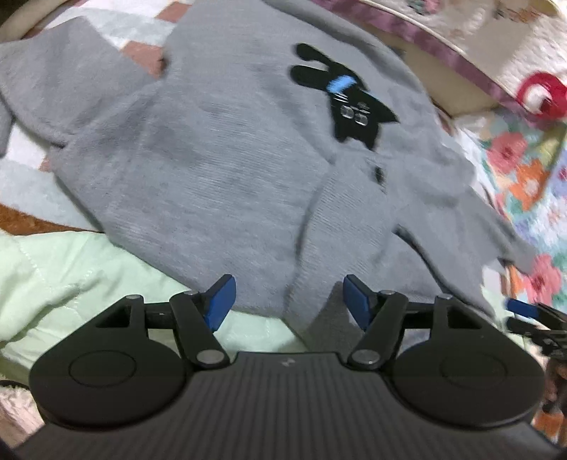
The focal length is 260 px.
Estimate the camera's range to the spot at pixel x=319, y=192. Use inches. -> Roughly 8.4 in.
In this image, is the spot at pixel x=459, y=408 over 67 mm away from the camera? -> No.
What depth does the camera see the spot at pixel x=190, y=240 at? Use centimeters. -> Roughly 15.7 cm.
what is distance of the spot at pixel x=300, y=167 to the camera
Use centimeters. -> Roughly 21.6 cm.
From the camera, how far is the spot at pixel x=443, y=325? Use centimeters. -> Roughly 7.0 cm.
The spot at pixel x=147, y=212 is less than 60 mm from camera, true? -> No.
